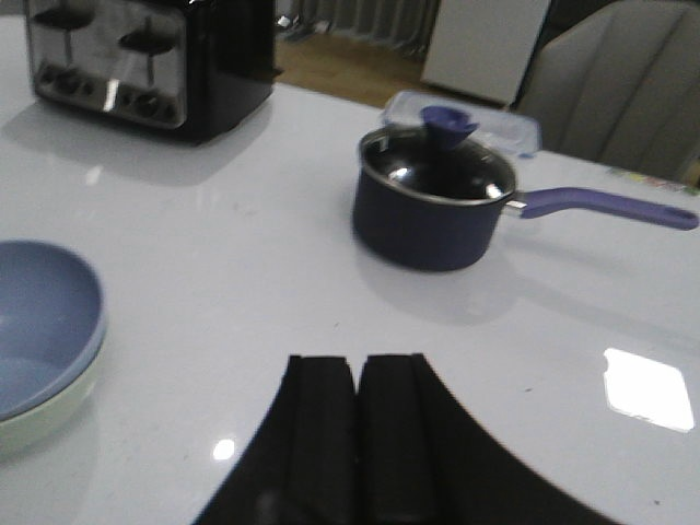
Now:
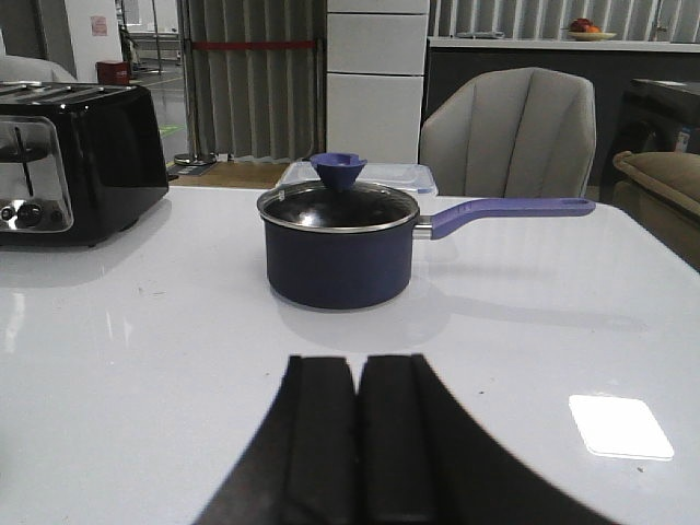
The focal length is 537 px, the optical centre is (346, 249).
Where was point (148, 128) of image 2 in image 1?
[263, 29]
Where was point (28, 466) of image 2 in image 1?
[134, 364]
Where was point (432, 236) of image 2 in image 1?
[522, 215]
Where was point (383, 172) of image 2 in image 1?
[490, 122]
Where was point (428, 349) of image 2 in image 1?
[484, 332]
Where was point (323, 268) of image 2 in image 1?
[407, 230]
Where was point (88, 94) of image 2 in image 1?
out of view
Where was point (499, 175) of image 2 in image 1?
[610, 119]
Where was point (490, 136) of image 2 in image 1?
[614, 74]
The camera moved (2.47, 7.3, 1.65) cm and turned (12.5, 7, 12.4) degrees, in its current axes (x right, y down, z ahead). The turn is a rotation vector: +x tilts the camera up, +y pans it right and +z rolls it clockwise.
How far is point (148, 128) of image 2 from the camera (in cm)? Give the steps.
Match in image 1: (263, 29)
Lens distortion: small
Corrected for the turn = (263, 29) rotated by (-12.5, -7, -12.4) degrees = (169, 180)
Disparity in y = 180 - 128 = 52 px
Pixels from centre = 180 - 249 = -69 px
Depth = (focal length · move down - pixels from centre · move ahead) / disparity = (537 · 7.3 - (-69) · 1.65) / 52 = (3920.1 - (-113.85)) / 52 = 4033.95 / 52 = 77.6 cm
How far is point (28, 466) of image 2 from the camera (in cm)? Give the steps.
Match in image 1: (134, 364)
Lens distortion: small
Corrected for the turn = (134, 364) rotated by (-12.5, -7, -12.4) degrees = (80, 564)
Disparity in y = 564 - 466 = 98 px
Pixels from centre = 564 - 249 = 315 px
Depth = (focal length · move down - pixels from centre · move ahead) / disparity = (537 · 7.3 - 315 · 1.65) / 98 = (3920.1 - 519.75) / 98 = 3400.35 / 98 = 34.7 cm
